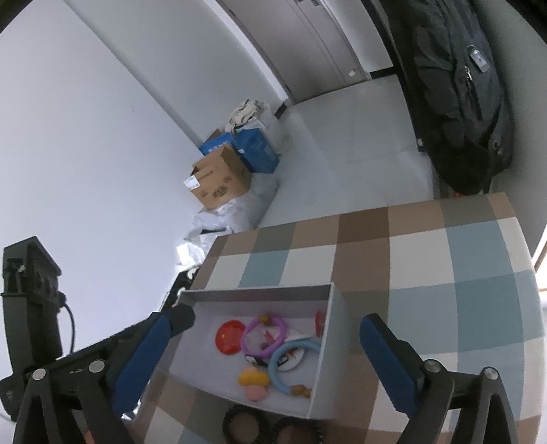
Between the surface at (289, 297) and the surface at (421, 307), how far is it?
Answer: My estimate is 5 inches.
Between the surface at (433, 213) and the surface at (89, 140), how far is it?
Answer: My estimate is 47 inches.
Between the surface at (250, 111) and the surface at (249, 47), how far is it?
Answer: My estimate is 48 inches.
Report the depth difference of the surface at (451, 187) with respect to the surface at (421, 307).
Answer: I'd say 9 inches.
